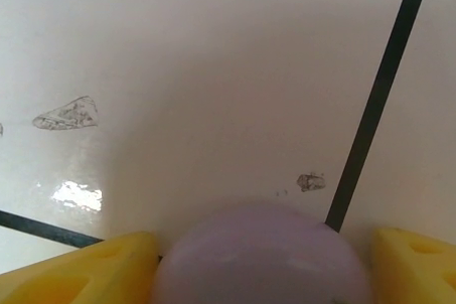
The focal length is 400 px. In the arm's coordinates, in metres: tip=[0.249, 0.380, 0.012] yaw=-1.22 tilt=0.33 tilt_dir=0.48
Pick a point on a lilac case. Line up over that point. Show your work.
Lilac case: pixel (262, 286)
Spot straight below the gripper: (263, 250)
Gap right in the image ≈ 0.001 m
Gap up in the image ≈ 0.003 m
Image right, in the arm's axes = (cos(yaw), sin(yaw)) = (cos(-1.22), sin(-1.22)) = (0.344, -0.939)
Image up, in the arm's axes = (-sin(yaw), cos(yaw)) = (0.939, 0.344)
Move = gap right × image right + gap up × image up = 0.001 × (0.344, -0.939) + 0.003 × (0.939, 0.344) = (0.003, 0.000) m
New position = tip + move = (0.249, 0.380) + (0.003, 0.000) = (0.252, 0.380) m
Length of the move = √(0.003² + 0.000²) = 0.003 m
Lined up already (within 0.02 m)? 0.003 < 0.02, so yes
